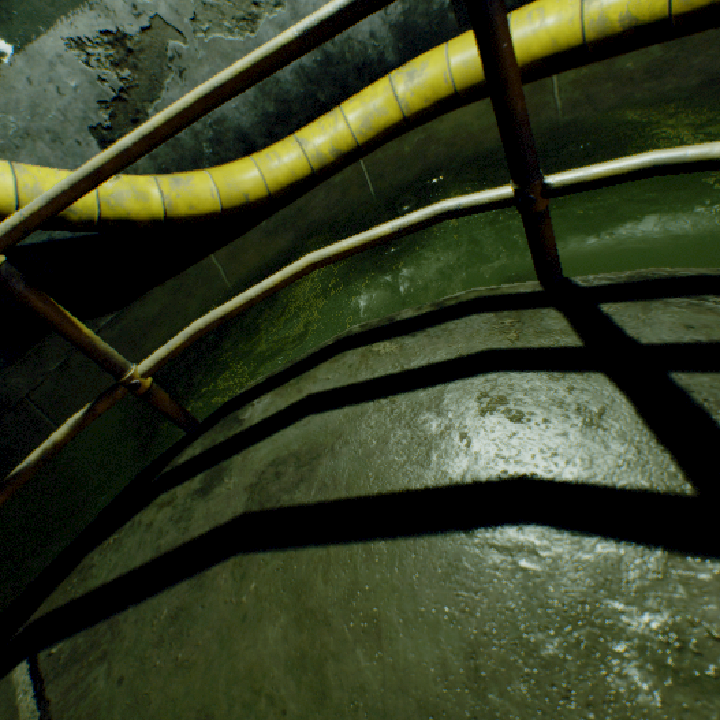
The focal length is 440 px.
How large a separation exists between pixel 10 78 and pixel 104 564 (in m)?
3.73

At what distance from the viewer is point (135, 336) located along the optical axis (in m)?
3.82

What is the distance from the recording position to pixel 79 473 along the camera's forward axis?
315 centimetres

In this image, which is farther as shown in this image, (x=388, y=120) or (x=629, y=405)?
(x=388, y=120)

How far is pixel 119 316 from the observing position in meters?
3.91

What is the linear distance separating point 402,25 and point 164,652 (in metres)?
4.26

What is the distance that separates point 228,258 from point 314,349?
2973mm

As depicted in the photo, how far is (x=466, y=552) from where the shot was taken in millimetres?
795

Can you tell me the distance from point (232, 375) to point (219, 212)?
144cm

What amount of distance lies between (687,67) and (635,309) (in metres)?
2.87

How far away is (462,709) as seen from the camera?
2.17 ft

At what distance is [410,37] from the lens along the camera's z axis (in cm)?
352

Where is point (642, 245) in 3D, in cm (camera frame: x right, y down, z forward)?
(150, -62, 235)

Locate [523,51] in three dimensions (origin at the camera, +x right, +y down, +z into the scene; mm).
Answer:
(1175, -2229, 3085)

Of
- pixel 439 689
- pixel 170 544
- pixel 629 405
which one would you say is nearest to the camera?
pixel 439 689

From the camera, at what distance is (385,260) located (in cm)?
330

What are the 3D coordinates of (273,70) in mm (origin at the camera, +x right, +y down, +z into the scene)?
(-175, -585, 850)

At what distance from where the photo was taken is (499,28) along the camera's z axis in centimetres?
72

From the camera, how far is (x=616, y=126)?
9.34 feet

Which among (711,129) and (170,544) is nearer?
(170,544)

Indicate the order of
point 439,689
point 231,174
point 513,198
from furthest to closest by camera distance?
point 231,174 > point 513,198 > point 439,689

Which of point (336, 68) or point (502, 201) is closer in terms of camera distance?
point (502, 201)

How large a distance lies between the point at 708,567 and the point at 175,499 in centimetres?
116
